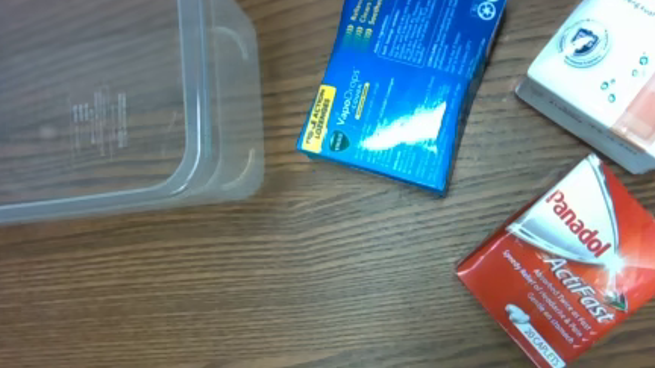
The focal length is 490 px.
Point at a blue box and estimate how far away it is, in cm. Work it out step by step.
Location: (385, 118)
Endpoints: (336, 44), (474, 88)
Size in the image = √((474 − 336)² + (88 − 44)²) = 145 px
True size ≈ 7.4 cm
Distance = focal length × true size ÷ size in the image = 490 × 7.4 ÷ 145 = 25.0 cm
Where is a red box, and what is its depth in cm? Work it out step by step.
Location: (581, 258)
Endpoints: (504, 327), (642, 207)
Size in the image = √((642 − 504)² + (327 − 207)²) = 183 px
True size ≈ 8.5 cm
Distance = focal length × true size ÷ size in the image = 490 × 8.5 ÷ 183 = 22.8 cm
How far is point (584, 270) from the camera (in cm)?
23.3
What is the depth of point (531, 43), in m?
0.265
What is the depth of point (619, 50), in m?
0.218
